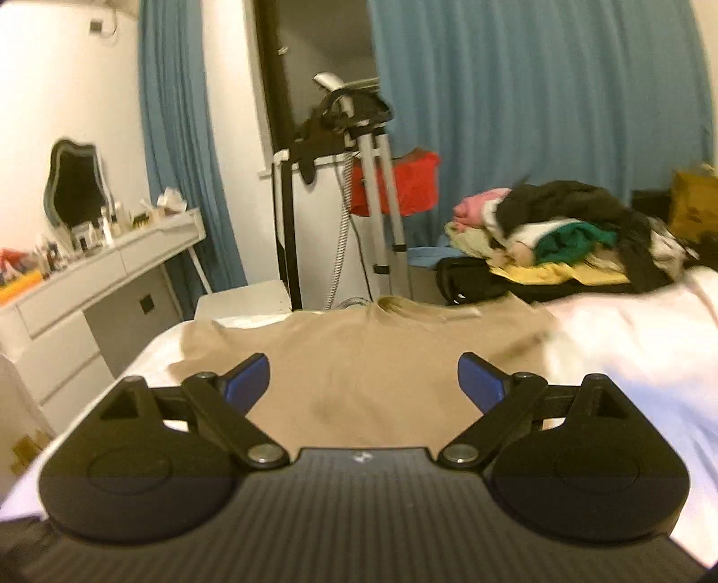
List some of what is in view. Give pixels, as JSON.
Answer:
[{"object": "metal pole", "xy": [369, 179]}]

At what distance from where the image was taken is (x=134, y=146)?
60.00 inches

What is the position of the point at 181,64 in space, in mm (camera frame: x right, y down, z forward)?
(-1007, -1194, 1331)

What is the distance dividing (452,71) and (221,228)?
138.6 cm

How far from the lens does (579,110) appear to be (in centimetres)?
94.9

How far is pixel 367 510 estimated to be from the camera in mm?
44

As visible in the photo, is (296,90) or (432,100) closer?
(432,100)

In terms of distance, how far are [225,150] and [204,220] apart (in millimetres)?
407

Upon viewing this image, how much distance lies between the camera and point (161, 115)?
1456 mm

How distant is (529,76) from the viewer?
0.947 metres

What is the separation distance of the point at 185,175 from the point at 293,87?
0.766m

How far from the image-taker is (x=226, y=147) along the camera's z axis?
5.234 feet

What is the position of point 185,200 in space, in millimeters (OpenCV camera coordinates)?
(-1015, -462, 1646)

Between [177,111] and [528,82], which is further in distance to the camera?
[177,111]

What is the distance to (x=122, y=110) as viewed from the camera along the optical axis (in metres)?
1.381

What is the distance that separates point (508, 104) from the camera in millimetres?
1007

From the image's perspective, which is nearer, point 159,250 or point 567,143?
point 567,143

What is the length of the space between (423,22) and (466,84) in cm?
29.3
